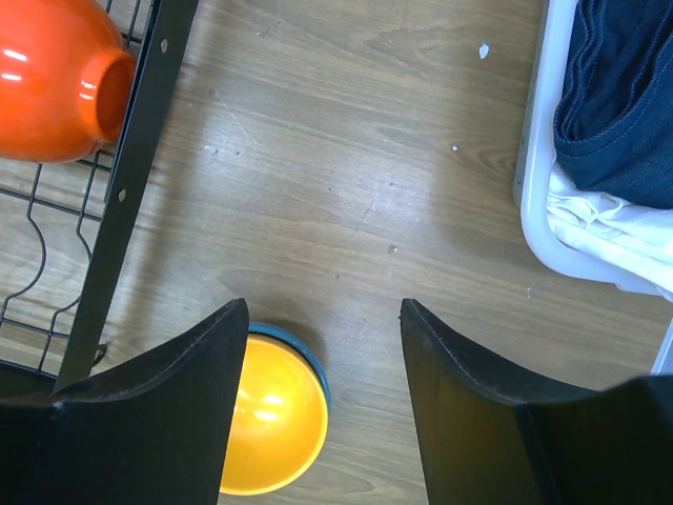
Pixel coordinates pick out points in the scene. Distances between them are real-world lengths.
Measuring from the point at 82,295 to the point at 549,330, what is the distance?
347mm

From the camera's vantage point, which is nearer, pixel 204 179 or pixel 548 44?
pixel 548 44

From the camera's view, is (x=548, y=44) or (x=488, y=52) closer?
(x=548, y=44)

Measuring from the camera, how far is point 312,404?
0.286 metres

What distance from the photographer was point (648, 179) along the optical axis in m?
0.218

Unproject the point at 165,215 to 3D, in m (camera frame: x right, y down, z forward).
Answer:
(-0.134, -0.030, 0.316)

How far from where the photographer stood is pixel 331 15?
0.302 m

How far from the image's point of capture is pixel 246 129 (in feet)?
1.018

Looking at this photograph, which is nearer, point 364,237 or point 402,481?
point 364,237

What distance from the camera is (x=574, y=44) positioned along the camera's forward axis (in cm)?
21.1

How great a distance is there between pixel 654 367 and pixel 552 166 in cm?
23.4

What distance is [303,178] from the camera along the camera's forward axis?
316 millimetres

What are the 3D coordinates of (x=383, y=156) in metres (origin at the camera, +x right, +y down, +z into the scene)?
(0.034, -0.075, 0.316)

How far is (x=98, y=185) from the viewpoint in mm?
310

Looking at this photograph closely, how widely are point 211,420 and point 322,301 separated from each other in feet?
0.735

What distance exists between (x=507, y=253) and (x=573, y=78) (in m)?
0.153

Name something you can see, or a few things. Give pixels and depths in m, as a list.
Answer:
- blue bowl (311, 363): 0.289 m
- red-orange bowl (53, 84): 0.209 m
- orange bowl (268, 426): 0.310 m

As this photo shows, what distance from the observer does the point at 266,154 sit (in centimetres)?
31.3
